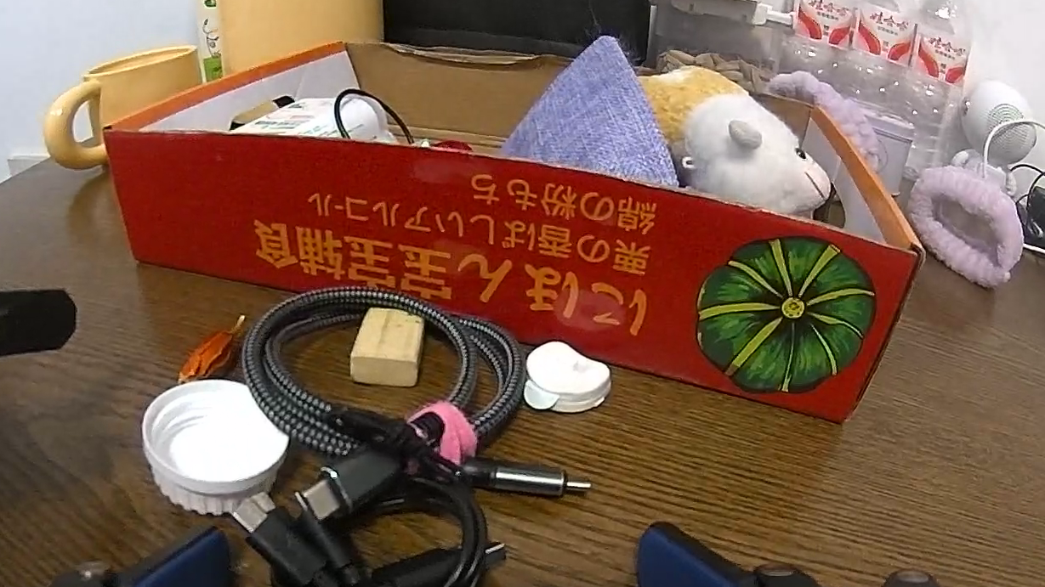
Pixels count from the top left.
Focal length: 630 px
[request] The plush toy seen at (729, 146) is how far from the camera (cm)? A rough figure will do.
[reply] 21 centimeters.
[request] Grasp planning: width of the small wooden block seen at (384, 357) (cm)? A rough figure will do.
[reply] Somewhere near 2 centimeters.
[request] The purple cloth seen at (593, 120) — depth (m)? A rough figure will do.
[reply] The depth is 0.24 meters.
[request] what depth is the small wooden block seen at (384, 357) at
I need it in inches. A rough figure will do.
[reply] Around 8 inches.
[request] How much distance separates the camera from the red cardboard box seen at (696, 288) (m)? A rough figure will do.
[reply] Depth: 0.18 meters.
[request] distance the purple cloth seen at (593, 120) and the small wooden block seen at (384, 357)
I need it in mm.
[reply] It's about 136 millimeters.
